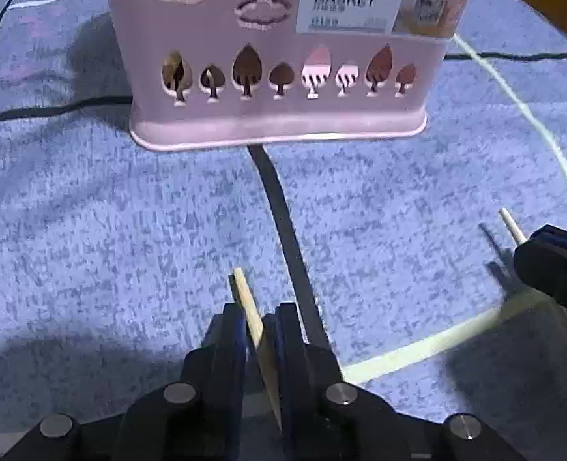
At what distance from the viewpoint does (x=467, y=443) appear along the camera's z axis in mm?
61

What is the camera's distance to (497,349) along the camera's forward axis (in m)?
0.134

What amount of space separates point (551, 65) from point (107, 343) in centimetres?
34.3

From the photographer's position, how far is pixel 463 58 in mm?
229

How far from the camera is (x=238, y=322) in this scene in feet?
0.357

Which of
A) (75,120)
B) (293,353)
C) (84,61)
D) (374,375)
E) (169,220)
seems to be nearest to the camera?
(293,353)

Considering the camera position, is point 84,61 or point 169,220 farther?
point 84,61

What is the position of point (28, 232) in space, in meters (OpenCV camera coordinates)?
(-0.101, 0.002, 0.136)

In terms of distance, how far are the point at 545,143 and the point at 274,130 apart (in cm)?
15.9

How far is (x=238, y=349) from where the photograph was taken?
9.7cm

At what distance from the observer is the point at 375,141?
0.585ft

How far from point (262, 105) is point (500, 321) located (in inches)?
5.19

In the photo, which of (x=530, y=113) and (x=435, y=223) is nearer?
(x=435, y=223)

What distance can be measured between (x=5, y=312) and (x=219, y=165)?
0.104 metres

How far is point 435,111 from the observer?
0.196m

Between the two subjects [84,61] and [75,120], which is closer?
[75,120]

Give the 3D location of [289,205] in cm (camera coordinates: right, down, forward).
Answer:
(0.2, -1.0, 15.6)

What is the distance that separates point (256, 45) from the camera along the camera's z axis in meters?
0.137

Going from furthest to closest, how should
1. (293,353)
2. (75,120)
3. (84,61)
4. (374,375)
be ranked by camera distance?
(84,61)
(75,120)
(374,375)
(293,353)

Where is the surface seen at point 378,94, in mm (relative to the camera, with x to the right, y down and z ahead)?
(43, -60, 167)

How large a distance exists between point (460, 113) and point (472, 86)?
33 millimetres

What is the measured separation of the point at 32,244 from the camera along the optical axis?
5.29 inches

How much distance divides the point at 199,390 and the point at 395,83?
0.479ft
